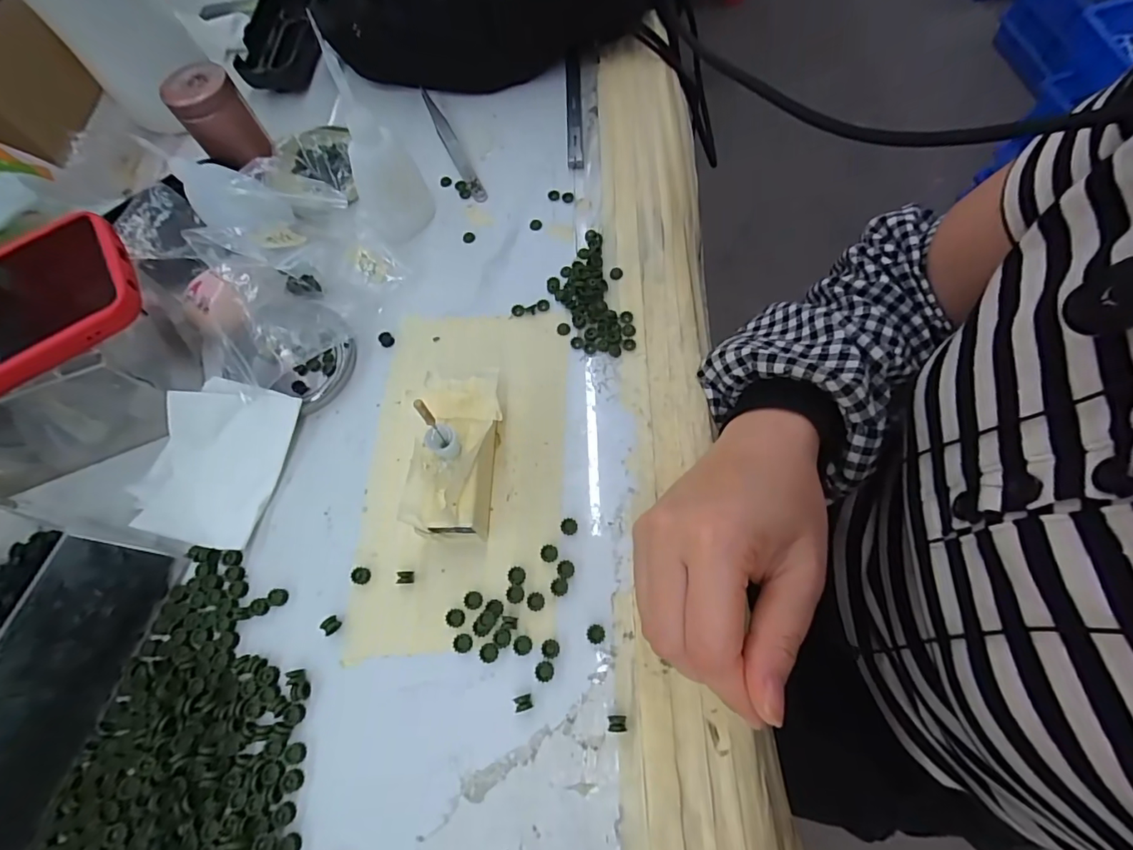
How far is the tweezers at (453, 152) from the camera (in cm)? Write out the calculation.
Opposite edges: (422, 88), (483, 202)
Real size across the view ~ 9.8 cm
Size in the image = sqrt((483 - 422)**2 + (202 - 88)**2) = 129 px
Focal length ~ 500 px
Depth = focal length * real size / size in the image = 500 * 9.8 / 129 = 38.0 cm
